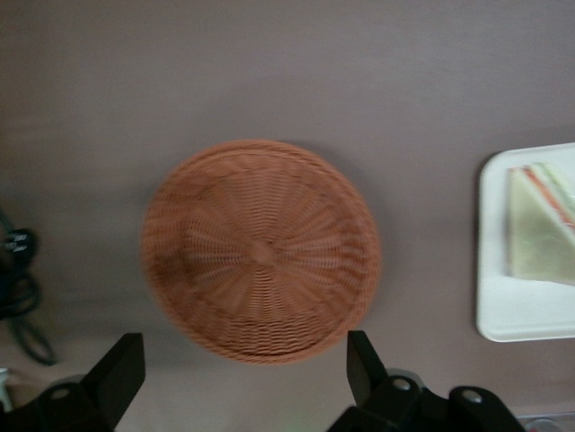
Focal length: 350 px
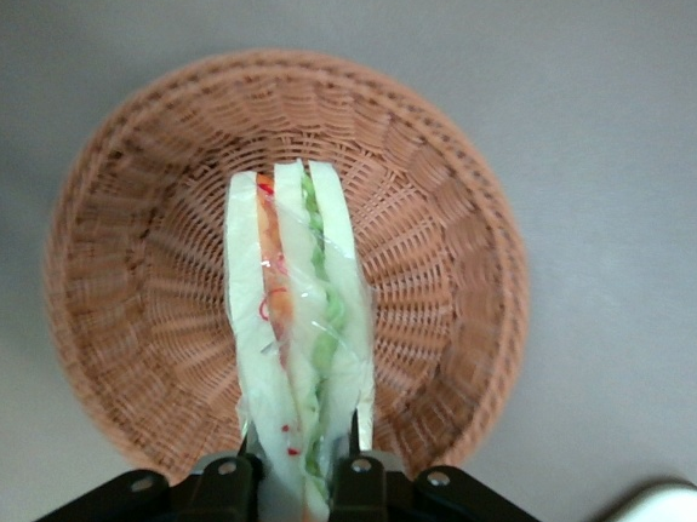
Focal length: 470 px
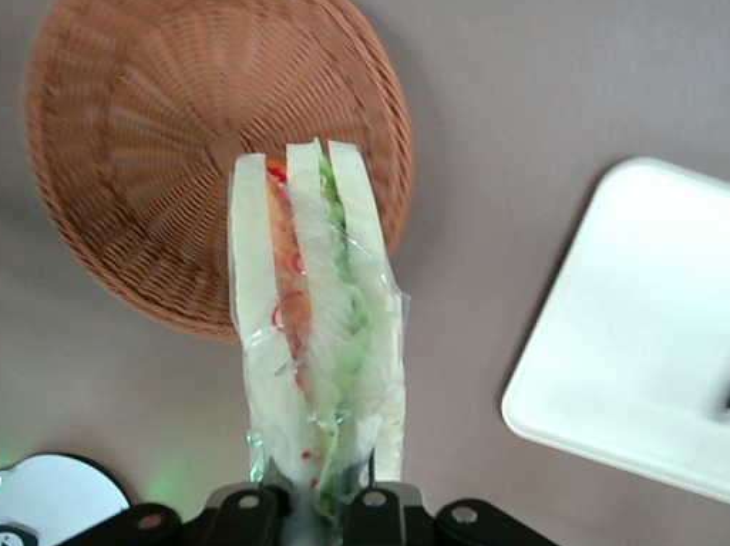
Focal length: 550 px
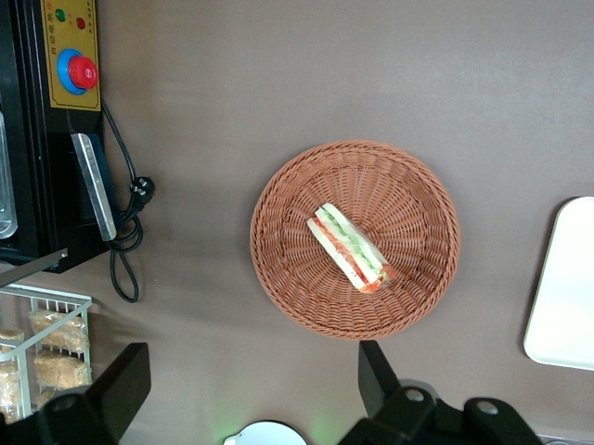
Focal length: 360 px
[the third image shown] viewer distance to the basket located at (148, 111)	447 mm
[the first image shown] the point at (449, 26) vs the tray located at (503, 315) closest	The point at (449, 26)
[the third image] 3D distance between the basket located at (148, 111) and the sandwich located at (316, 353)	380 mm
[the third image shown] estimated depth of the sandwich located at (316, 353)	135 mm
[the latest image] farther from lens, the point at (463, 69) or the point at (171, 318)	The point at (171, 318)
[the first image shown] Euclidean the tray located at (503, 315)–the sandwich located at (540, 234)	122 mm
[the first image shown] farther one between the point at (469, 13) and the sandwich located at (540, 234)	The sandwich located at (540, 234)
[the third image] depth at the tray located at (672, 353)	463 mm
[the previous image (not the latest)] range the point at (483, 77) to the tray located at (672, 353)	285 mm
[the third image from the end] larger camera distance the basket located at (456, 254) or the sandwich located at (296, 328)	The basket
